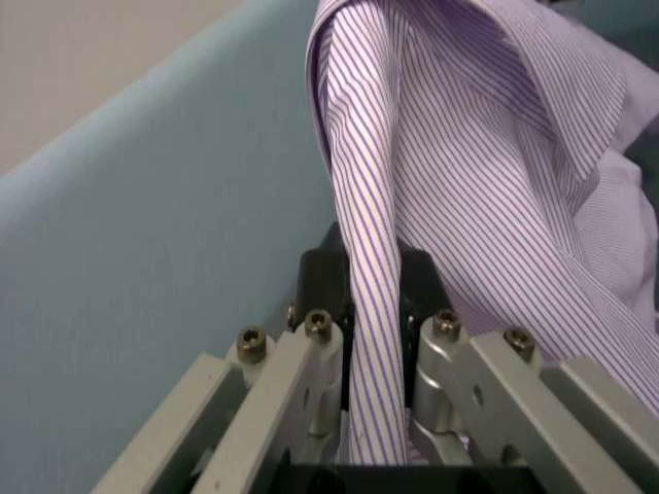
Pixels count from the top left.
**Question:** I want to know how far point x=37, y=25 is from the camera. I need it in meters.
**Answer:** 0.442 meters from the camera.

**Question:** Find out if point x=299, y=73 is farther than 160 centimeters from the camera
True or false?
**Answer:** False

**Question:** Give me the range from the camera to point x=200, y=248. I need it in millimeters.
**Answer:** Somewhere near 582 millimeters.

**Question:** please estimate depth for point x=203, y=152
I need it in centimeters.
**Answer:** That's 56.2 centimeters.

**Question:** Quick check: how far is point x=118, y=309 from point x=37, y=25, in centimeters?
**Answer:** roughly 31.2 centimeters

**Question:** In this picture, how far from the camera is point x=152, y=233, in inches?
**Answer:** Depth: 21.0 inches.

